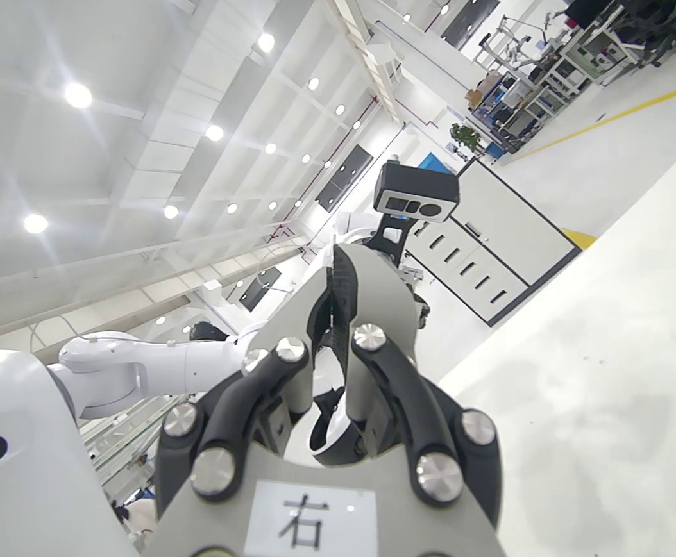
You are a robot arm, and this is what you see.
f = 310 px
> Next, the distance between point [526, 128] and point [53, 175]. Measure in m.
around 6.68 metres
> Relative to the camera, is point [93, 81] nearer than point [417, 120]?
yep
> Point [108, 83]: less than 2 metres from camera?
nope
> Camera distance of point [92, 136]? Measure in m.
around 2.69 metres
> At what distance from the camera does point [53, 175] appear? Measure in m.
around 2.64 metres
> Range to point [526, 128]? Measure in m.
around 5.16 metres
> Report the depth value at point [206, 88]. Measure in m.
around 3.11 metres
